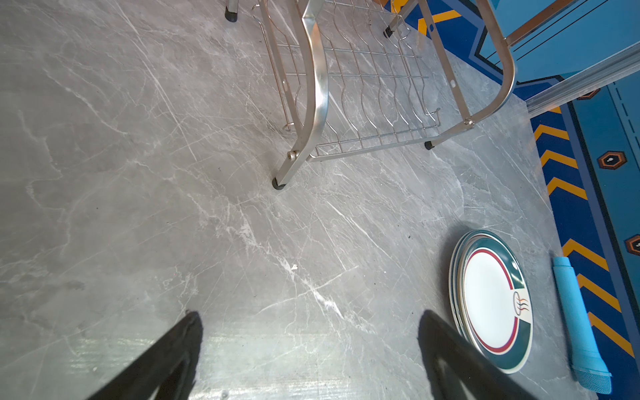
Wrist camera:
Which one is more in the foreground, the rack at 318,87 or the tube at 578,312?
the rack
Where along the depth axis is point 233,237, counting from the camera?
approx. 24.4 cm
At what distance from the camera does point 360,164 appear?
approx. 34.4 cm
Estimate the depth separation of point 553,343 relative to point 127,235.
approx. 24.2 cm
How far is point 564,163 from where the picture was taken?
approx. 63.1 cm
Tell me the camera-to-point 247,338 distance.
approx. 22.8 cm
